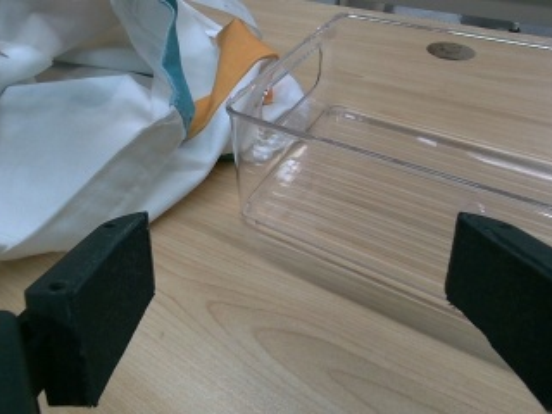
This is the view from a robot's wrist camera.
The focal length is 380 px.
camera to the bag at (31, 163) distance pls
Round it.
Around 25 centimetres
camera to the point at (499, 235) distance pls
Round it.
Around 9 centimetres
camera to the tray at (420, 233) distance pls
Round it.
Around 22 centimetres
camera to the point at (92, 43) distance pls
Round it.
Around 37 centimetres
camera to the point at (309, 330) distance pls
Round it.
Around 18 centimetres
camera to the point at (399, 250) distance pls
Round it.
Around 22 centimetres
